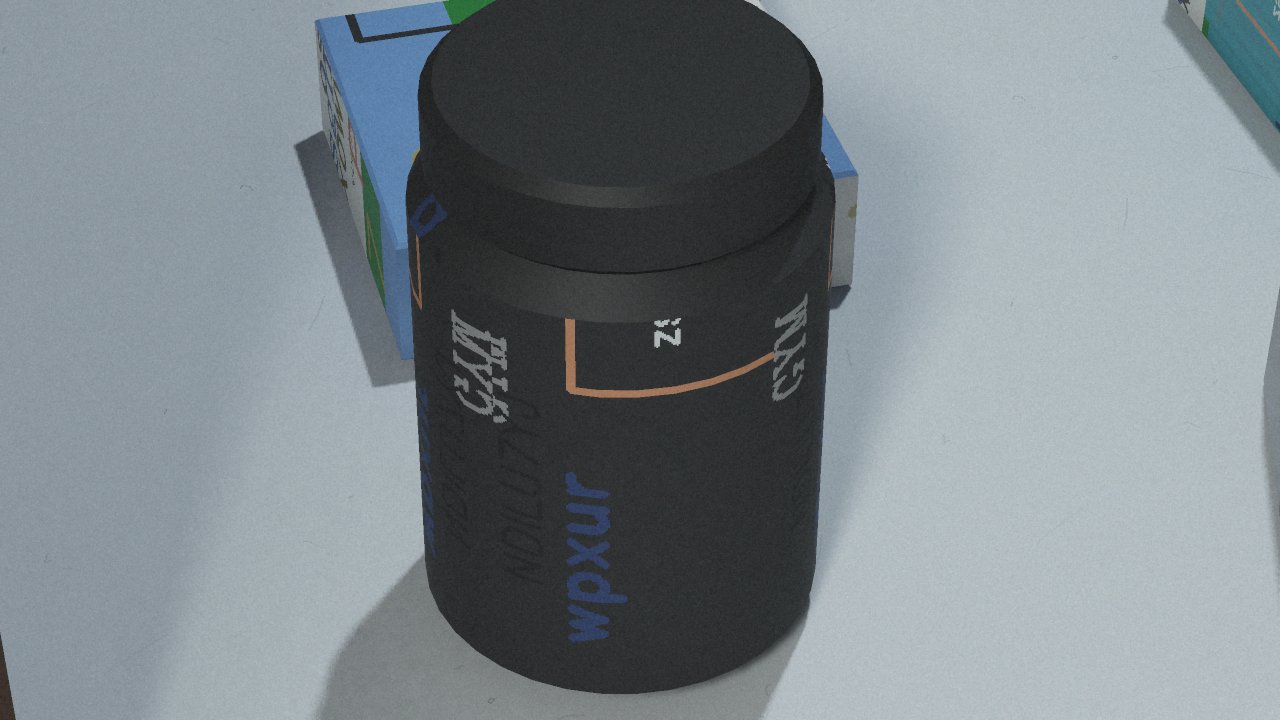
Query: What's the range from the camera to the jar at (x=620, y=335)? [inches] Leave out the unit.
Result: 16.9
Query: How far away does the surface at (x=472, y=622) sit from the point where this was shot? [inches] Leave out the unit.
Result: 18.8
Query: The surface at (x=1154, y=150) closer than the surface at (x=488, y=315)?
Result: no
